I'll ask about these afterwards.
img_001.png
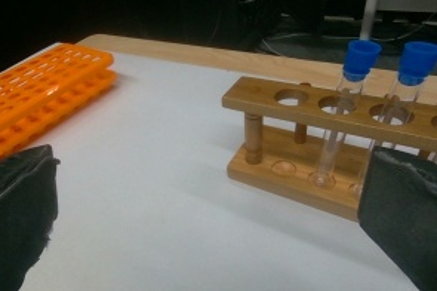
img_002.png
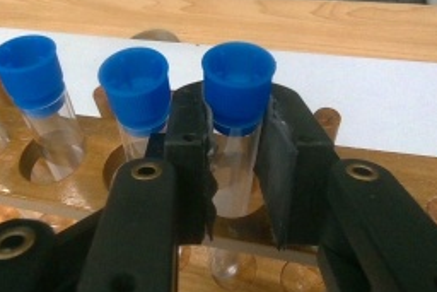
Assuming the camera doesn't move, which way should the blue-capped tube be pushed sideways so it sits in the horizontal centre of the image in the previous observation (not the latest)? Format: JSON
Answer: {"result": "left"}
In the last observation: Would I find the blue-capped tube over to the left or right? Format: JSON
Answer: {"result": "left"}
